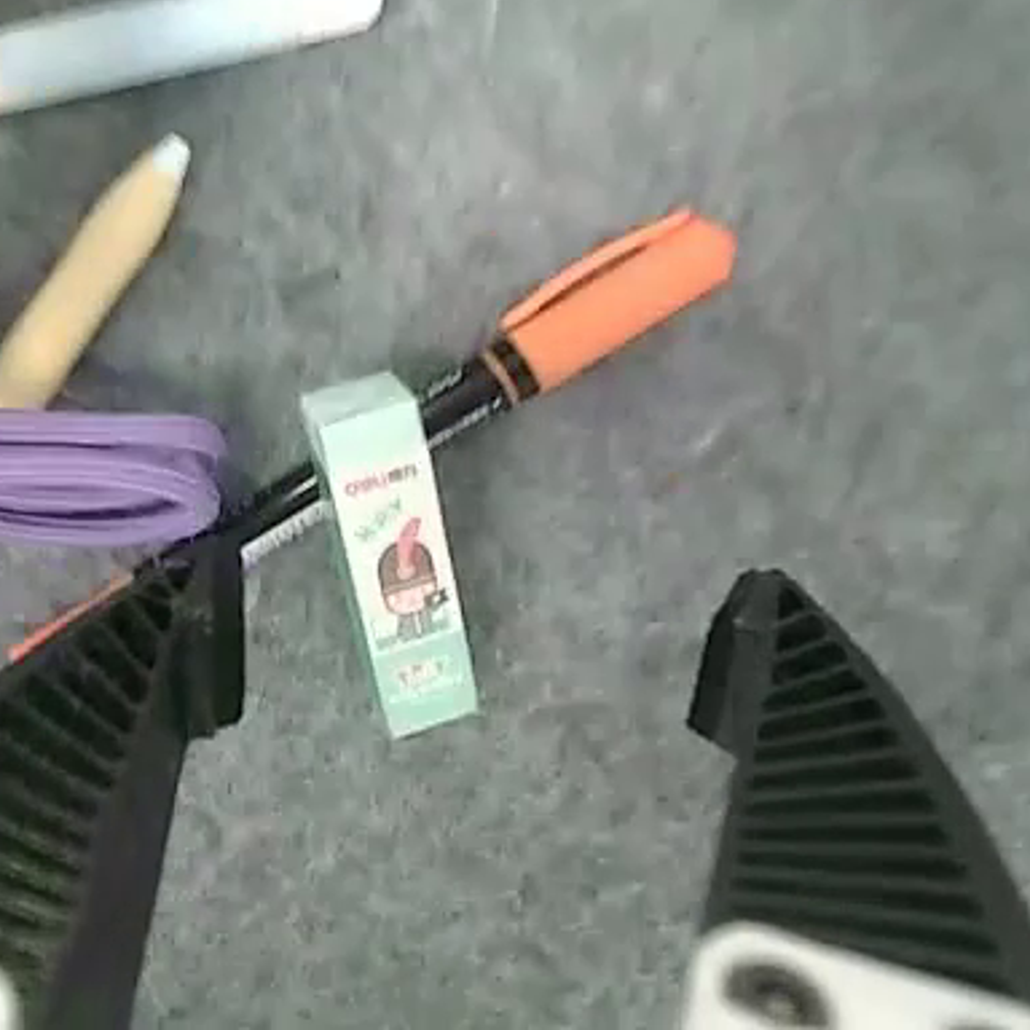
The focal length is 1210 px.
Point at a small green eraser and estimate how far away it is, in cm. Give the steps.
Location: (363, 425)
Edge pixels: (352, 380), (437, 721)
Apparent size = √((437 − 352)² + (721 − 380)²) = 351 px
Real size ≈ 5.9 cm
Depth = focal length × real size / apparent size = 1210 × 5.9 / 351 = 20.3 cm
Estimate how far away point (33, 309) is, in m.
0.199
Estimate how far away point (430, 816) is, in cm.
21.7
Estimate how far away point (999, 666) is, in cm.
22.8
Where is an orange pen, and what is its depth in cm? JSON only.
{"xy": [642, 277], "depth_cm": 21.0}
